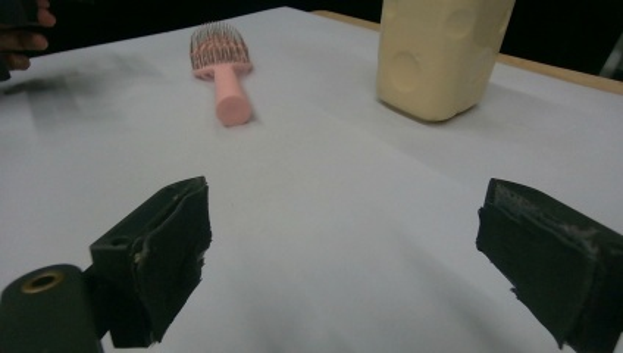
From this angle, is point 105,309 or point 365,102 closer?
point 105,309

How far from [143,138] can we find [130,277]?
9.90 inches

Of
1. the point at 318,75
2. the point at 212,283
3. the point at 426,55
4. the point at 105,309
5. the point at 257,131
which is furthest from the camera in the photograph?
the point at 318,75

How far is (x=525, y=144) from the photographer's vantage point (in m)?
0.254

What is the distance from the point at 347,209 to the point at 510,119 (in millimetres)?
188

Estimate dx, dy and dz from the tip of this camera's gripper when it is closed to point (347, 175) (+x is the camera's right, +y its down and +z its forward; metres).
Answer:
(0.017, -0.007, 0.119)

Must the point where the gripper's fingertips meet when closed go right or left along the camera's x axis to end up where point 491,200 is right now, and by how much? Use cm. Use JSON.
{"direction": "right", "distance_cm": 3.8}

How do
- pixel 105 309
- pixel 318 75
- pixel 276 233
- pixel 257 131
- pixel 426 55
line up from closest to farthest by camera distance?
pixel 105 309 < pixel 276 233 < pixel 426 55 < pixel 257 131 < pixel 318 75

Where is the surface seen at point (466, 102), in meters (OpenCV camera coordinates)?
(0.136, -0.064, 0.278)

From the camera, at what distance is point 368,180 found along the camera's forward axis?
0.743 ft

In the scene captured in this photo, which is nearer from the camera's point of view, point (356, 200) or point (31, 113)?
point (356, 200)

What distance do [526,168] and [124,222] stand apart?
0.255 m

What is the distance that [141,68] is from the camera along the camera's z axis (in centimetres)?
41.2

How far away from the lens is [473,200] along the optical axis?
0.206 meters

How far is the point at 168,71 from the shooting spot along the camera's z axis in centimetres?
40.3

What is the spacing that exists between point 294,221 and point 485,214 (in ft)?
0.419

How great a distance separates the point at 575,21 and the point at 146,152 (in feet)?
5.680

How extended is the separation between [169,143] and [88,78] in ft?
0.709

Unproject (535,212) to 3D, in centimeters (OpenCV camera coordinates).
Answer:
(4.8, 0.8, 6.8)

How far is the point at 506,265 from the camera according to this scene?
79 mm

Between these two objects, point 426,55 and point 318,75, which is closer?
point 426,55

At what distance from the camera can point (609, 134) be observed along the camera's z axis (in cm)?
26.0

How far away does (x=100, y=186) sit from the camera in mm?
233

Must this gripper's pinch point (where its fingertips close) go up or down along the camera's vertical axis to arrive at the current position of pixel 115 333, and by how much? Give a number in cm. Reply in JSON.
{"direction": "down", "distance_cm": 2.6}

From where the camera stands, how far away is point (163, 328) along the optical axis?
0.071 metres

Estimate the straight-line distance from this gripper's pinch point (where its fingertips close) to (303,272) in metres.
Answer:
0.074

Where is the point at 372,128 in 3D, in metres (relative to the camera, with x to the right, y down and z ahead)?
(0.054, -0.041, 0.280)
